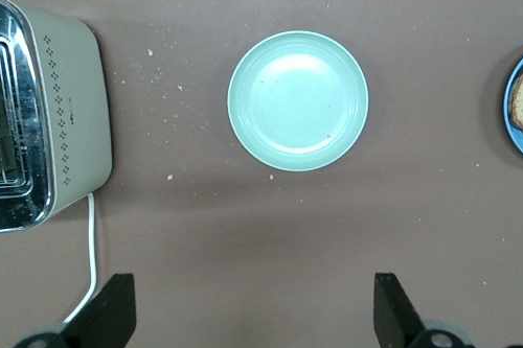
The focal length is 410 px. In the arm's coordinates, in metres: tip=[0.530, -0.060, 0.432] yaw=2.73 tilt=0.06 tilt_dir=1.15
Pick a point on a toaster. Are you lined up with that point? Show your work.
Toaster: at (23, 64)
Where the gripper would land: (275, 126)
Error right in the picture ≈ -0.248 m
Error up in the picture ≈ 0.094 m
Picture right, in the arm's axes = (cos(yaw), sin(yaw)) = (cos(2.73), sin(2.73)) = (-0.916, 0.400)
Picture up, in the arm's axes = (-sin(yaw), cos(yaw)) = (-0.400, -0.916)
Move = error right × picture right + error up × picture up = -0.248 × (-0.916, 0.400) + 0.094 × (-0.400, -0.916) = (0.190, -0.185) m
Target = tip + move = (0.530, -0.060) + (0.190, -0.185) = (0.720, -0.245) m
Length of the move = √(0.190² + (-0.185)²) = 0.265 m
Lined up (within 0.02 m)? 0.265 ≥ 0.02, so no
